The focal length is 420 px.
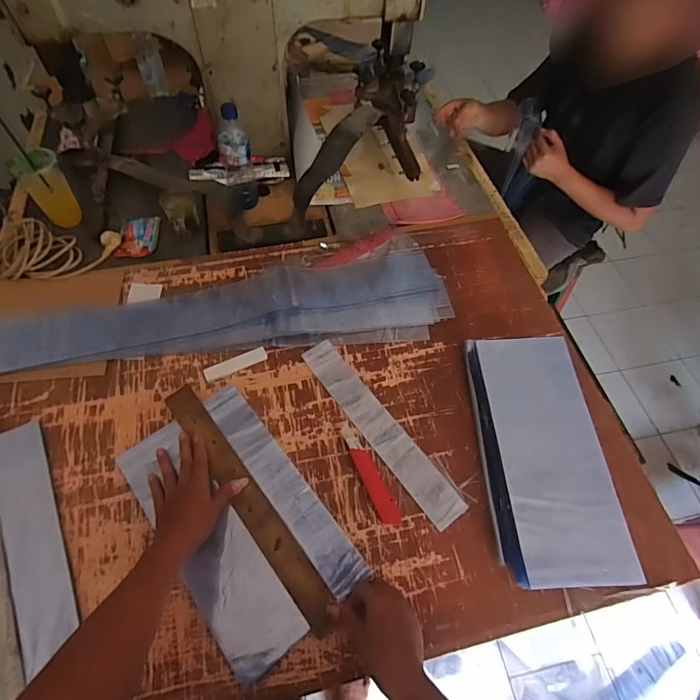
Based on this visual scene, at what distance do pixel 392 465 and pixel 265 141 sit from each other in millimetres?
813

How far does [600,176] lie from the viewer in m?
1.203

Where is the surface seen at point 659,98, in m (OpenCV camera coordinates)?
(0.739, -0.601, 1.007)

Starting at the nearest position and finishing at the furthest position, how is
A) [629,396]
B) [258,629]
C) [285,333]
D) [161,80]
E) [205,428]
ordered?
[258,629]
[205,428]
[285,333]
[161,80]
[629,396]

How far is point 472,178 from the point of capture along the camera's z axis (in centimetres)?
111.8

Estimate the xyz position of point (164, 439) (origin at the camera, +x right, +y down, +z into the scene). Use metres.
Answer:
(-0.304, 0.147, 0.693)

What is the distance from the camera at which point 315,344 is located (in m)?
0.801

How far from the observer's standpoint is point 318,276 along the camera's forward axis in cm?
87.1

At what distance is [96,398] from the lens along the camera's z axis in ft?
2.418

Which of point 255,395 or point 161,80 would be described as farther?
point 161,80

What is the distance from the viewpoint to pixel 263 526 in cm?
63.3

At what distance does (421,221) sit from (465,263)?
16.2 cm

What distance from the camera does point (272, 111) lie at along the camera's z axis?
0.976 m

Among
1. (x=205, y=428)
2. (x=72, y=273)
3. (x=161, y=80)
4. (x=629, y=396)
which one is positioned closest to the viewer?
(x=205, y=428)

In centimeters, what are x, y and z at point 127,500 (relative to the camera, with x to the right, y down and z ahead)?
(-34.7, 23.4, 65.6)

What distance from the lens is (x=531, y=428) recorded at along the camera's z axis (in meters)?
0.648

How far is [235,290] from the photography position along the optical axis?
0.856 m

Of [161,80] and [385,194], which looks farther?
[161,80]

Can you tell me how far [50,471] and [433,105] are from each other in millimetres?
1397

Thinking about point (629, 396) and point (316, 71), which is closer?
point (316, 71)

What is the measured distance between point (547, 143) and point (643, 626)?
4.893ft

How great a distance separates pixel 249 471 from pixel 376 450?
209mm

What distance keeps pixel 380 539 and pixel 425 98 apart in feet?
4.289
